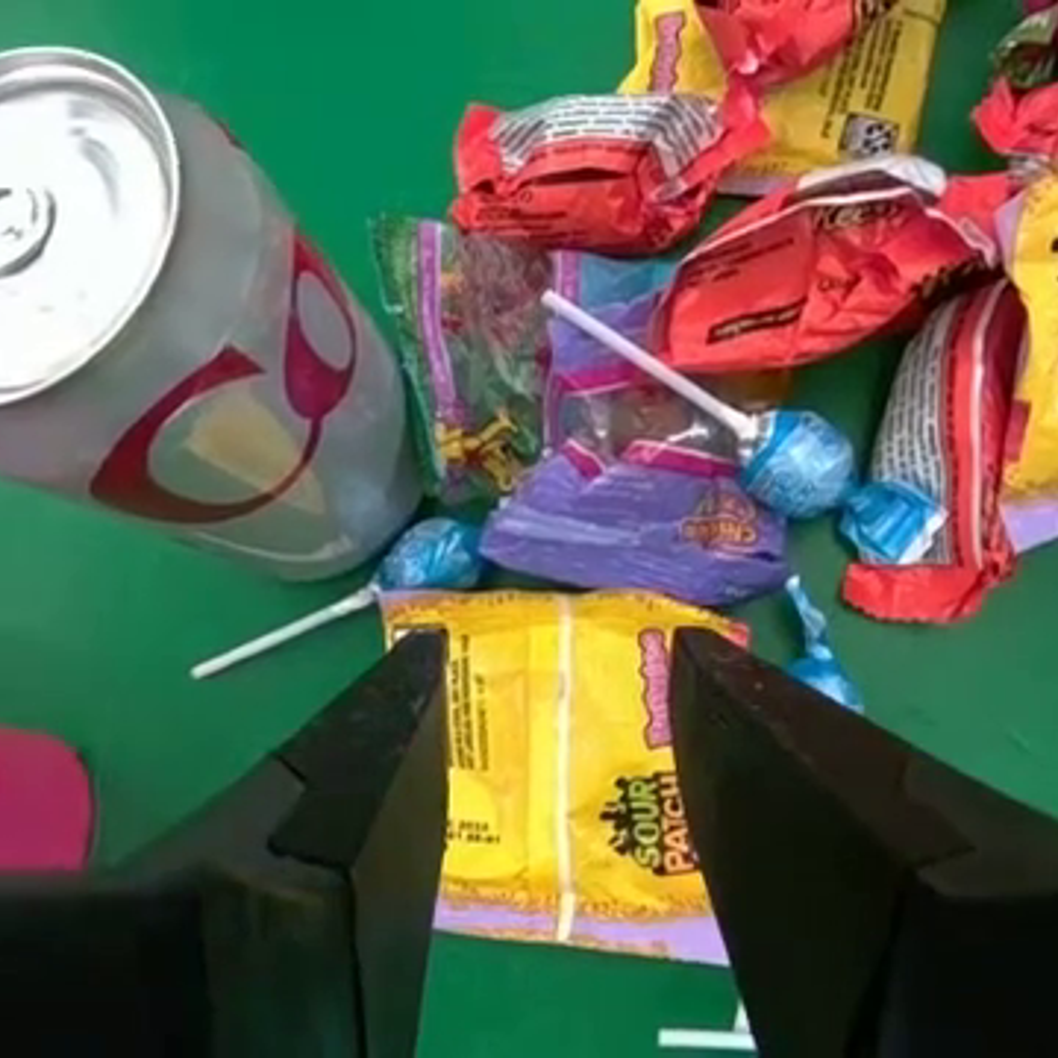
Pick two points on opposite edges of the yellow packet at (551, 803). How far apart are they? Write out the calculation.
True span ~ 7.5 cm
Opposite edges: (542, 941), (567, 595)
Apparent span = sqrt((567 - 542)**2 + (941 - 595)**2) = 347 px
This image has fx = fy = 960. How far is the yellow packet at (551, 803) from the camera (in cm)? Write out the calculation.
Depth = focal length * true span / apparent span = 960 * 7.5 / 347 = 20.7 cm
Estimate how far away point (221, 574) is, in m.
0.246
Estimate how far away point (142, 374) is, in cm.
12.9
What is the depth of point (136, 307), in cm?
12.3
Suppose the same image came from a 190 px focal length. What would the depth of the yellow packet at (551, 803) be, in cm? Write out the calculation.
Depth = focal length * true span / apparent span = 190 * 7.5 / 347 = 4.1 cm
